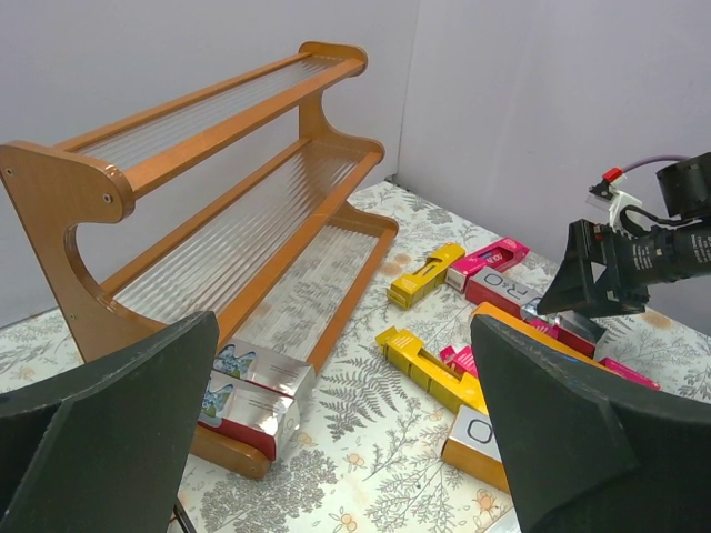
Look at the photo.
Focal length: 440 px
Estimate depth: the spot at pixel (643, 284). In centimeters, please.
Relative to the camera, the spot at pixel (643, 284) sits at a depth of 47.8 cm.
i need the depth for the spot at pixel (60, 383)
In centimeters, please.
The camera sees the spot at pixel (60, 383) at a depth of 8.4 cm.
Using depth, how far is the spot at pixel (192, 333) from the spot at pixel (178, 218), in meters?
The spot at pixel (178, 218) lies at a distance from the spot at pixel (192, 333) of about 0.606 m.
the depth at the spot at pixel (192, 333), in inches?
From where the picture was taken, the spot at pixel (192, 333) is about 5.0 in away.
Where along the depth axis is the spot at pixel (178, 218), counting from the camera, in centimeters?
The spot at pixel (178, 218) has a depth from the camera of 68.3 cm.
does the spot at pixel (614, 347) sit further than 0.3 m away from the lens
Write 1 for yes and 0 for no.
1
